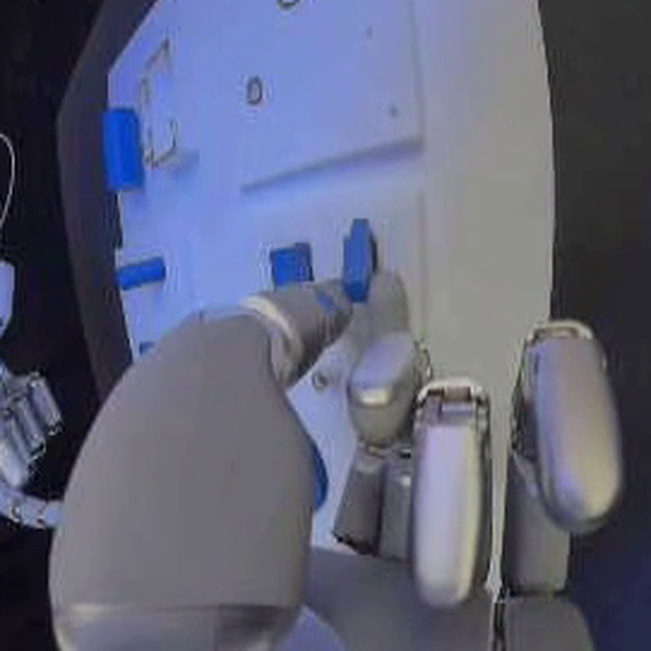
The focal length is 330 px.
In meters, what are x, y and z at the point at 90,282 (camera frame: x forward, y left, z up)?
(0.437, 0.377, 0.063)

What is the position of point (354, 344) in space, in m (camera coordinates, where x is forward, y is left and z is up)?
(0.160, -0.014, -0.008)

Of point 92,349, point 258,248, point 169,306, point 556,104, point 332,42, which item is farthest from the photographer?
point 92,349

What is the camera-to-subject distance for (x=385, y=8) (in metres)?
0.11

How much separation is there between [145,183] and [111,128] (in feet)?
0.17

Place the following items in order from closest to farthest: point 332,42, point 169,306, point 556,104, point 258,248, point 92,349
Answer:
point 556,104
point 332,42
point 258,248
point 169,306
point 92,349

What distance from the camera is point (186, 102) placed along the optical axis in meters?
0.19

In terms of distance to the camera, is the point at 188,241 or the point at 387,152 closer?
the point at 387,152

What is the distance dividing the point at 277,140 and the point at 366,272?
0.08 m

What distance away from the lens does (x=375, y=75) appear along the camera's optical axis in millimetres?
122

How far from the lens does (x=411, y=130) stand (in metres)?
0.12

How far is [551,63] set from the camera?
0.291 ft

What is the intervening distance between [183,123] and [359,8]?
13.2cm

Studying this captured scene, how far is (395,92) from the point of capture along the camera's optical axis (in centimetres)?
11.9

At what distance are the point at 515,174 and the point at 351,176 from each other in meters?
0.07

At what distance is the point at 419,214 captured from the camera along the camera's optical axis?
0.13m

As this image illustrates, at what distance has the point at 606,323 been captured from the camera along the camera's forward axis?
9.6 centimetres

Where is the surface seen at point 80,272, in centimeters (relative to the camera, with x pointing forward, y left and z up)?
(46.7, 42.7, 8.3)

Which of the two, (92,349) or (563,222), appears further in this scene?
(92,349)

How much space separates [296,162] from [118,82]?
0.27 metres

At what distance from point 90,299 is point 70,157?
0.655 feet

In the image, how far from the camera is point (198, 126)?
19.7 centimetres
